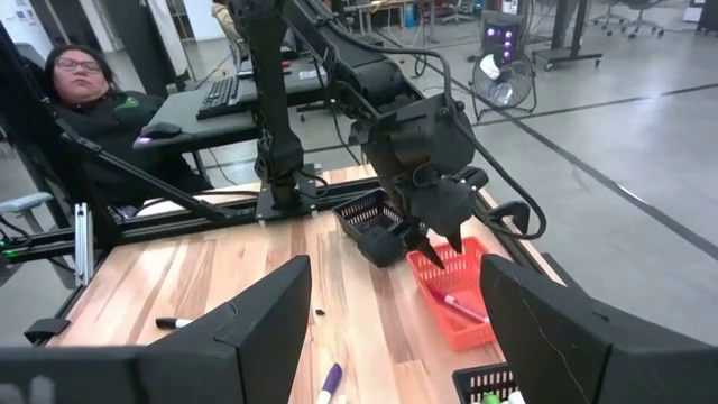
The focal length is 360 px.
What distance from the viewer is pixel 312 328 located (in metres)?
0.505

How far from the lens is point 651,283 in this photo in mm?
1579

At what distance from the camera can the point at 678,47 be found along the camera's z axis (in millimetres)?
4483

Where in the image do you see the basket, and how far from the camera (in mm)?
(449, 294), 525 mm

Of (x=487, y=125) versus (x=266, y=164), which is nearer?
(x=266, y=164)

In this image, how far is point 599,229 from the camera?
190.7cm

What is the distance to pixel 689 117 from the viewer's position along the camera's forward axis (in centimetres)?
290.1

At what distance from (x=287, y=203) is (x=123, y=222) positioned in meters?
0.345

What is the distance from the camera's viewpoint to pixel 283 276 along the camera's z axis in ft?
0.294

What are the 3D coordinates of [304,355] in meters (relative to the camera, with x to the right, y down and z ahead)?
(-0.071, 0.196, 0.470)

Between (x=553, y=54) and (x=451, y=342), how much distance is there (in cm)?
497.3

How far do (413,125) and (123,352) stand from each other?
0.348 meters

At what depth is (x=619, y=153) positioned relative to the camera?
2556 mm

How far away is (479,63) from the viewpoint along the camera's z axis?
3353 mm

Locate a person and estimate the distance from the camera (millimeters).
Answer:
(79,94), 1316 millimeters

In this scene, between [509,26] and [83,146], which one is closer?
[83,146]

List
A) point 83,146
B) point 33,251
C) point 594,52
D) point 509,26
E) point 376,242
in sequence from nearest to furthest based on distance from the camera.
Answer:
point 376,242
point 83,146
point 33,251
point 509,26
point 594,52

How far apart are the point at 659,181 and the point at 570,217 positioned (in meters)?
0.732

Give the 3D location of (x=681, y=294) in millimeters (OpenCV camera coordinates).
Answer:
(1358, 383, 1518)
